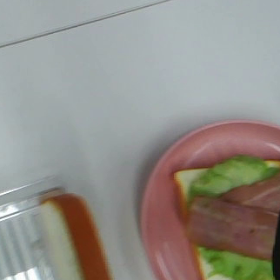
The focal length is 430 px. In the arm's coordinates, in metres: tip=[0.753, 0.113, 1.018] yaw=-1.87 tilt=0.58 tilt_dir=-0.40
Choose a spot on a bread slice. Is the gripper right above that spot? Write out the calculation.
Bread slice: pixel (78, 263)
Where the gripper would land: (78, 228)
Error right in the image ≈ 0.000 m
Error up in the image ≈ -0.021 m
Image right, in the arm's axes = (cos(yaw), sin(yaw)) = (cos(-1.87), sin(-1.87)) = (-0.295, -0.956)
Image up, in the arm's axes = (-sin(yaw), cos(yaw)) = (0.956, -0.295)
Move = error right × image right + error up × image up = 0.000 × (-0.295, -0.956) + (-0.021) × (0.956, -0.295) = (-0.020, 0.006) m
New position = tip + move = (0.753, 0.113) + (-0.020, 0.006) = (0.733, 0.119) m
Length of the move = √((-0.020)² + 0.006²) = 0.021 m
Lined up (within 0.02 m)? 0.021 ≥ 0.02, so no
